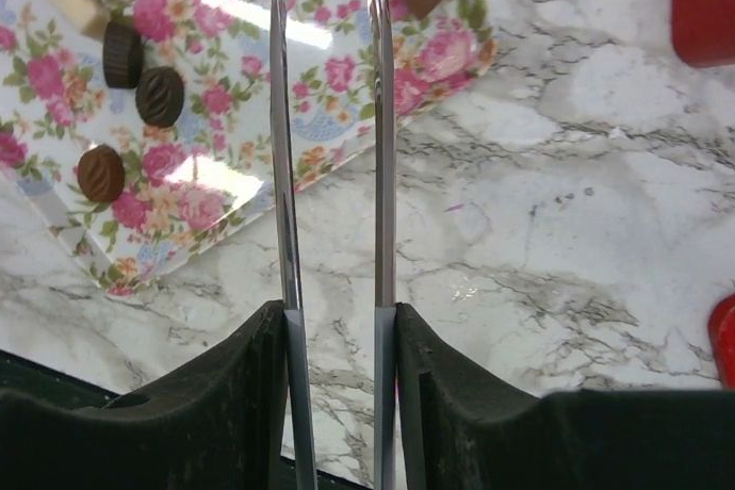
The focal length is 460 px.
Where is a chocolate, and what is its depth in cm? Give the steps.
Pixel: (159, 90)
Opposite edges: (159, 67), (159, 127)
Apparent size = 127 - 67 = 60 px
Physical size ≈ 3.4 cm
Distance = focal length × physical size / apparent size = 460 × 3.4 / 60 = 26.1 cm
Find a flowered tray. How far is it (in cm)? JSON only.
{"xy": [9, 63], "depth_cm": 28.0}
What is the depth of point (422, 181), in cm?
29.2
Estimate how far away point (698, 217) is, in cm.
28.9
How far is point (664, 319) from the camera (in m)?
0.311
